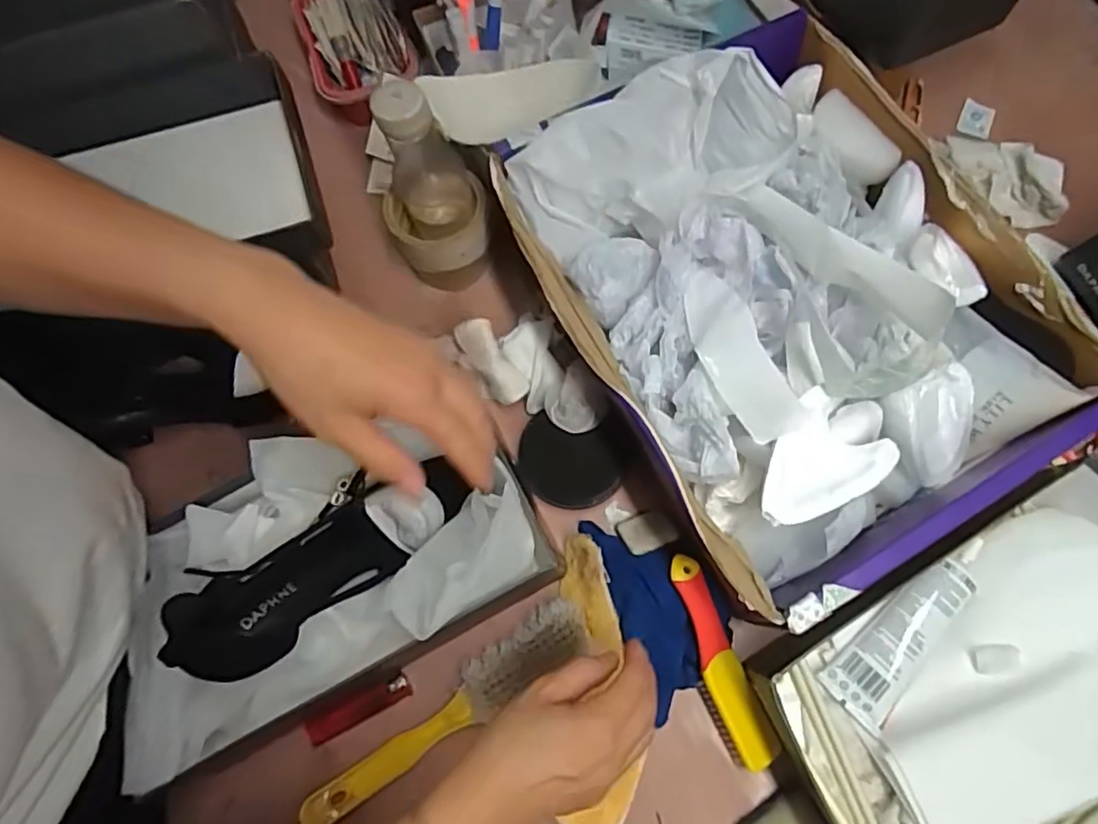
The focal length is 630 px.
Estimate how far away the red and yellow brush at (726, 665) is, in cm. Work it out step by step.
Edges: (673, 558), (762, 773)
Real size across the line of sight ≈ 17.5 cm
Size in the image = √((762 − 673)² + (773 − 558)²) = 233 px
Depth = focal length × real size ÷ size in the image = 630 × 17.5 ÷ 233 = 47.3 cm
